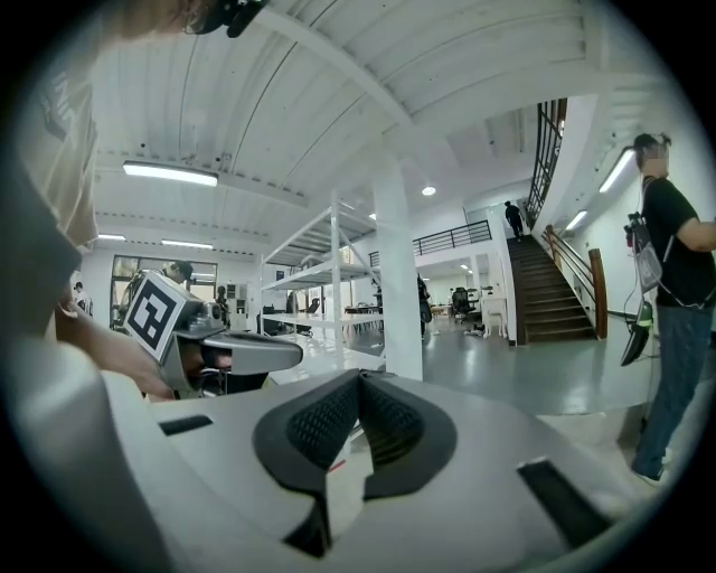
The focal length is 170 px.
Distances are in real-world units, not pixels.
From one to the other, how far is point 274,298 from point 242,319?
125.8 centimetres

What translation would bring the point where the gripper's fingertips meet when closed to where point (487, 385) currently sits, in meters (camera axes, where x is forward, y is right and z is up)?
(1.085, 1.185, -0.929)

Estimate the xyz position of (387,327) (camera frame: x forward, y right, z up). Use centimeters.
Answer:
(132.0, 22.1, -38.3)

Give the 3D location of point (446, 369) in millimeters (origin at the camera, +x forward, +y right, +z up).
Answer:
(1702, 1010, -1050)

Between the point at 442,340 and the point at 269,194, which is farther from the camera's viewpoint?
the point at 442,340

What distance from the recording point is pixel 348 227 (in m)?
1.551

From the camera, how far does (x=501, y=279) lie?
3.009 metres

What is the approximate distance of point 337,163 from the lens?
1.859 meters

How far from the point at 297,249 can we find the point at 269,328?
1.807m

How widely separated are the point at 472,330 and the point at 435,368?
84.45 inches

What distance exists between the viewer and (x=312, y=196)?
2.442m

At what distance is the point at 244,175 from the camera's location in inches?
69.32

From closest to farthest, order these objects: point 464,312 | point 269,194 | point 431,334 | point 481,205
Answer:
point 269,194 → point 431,334 → point 464,312 → point 481,205

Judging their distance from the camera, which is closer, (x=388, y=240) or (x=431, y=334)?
(x=388, y=240)

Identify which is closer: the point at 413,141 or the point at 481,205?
the point at 413,141

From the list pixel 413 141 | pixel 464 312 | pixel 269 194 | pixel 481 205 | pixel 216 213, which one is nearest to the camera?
pixel 413 141

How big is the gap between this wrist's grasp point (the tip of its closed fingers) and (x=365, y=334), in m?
4.618

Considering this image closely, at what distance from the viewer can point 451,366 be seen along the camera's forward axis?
69.74 inches

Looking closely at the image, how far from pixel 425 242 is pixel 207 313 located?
24.422ft

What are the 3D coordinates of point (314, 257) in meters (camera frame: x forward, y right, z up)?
(1.703, -0.469, 0.228)

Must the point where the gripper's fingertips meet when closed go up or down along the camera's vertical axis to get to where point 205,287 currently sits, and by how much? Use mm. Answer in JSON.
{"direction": "down", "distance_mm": 149}

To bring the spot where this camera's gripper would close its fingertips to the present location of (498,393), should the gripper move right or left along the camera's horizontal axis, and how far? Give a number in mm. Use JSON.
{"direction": "right", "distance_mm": 1172}

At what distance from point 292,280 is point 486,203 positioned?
24.433 ft

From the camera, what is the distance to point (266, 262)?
238.6 cm

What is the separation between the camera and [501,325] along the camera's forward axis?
2665 mm

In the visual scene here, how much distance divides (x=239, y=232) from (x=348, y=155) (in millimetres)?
3076

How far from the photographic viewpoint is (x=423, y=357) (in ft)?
7.223
